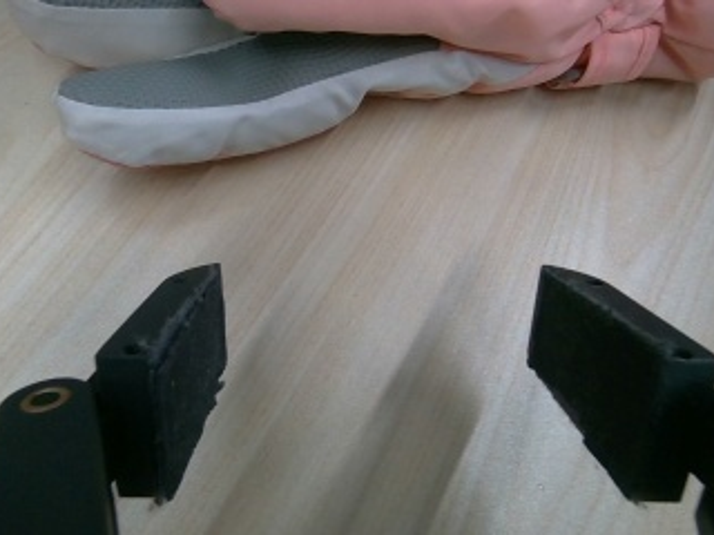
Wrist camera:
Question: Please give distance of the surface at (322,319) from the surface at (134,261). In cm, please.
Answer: 5.1 cm

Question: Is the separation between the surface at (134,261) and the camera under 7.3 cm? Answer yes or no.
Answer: no

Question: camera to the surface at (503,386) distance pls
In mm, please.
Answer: 122 mm or so.

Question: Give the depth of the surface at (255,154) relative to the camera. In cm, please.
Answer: It's 13.9 cm away.

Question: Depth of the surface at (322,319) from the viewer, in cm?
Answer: It's roughly 12.3 cm from the lens.

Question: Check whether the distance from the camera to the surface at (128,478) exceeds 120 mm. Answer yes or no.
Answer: no

